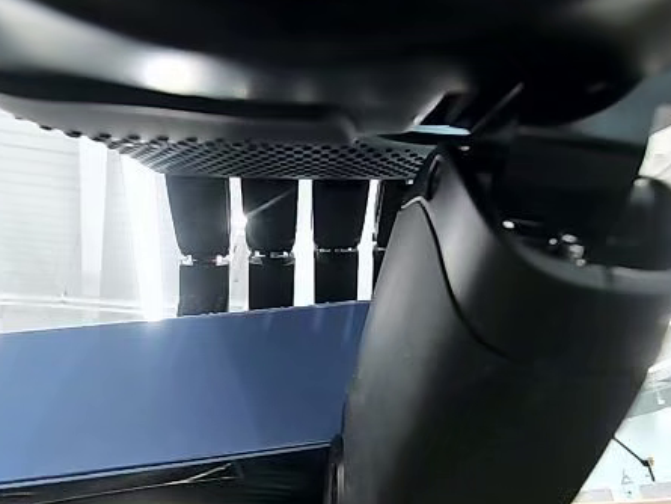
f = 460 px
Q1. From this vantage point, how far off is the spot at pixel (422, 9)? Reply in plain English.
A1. About 0.048 metres from the camera.

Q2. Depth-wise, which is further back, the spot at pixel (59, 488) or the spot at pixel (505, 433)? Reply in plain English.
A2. The spot at pixel (59, 488) is the more distant one.

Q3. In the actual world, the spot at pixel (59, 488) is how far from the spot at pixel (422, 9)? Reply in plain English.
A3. Looks like 0.112 metres.

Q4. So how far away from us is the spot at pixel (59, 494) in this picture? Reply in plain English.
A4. 0.097 metres, roughly.

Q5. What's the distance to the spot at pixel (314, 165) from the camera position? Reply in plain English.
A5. 0.100 metres from the camera.

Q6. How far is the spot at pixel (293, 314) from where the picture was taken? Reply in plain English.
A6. Approximately 0.111 metres.

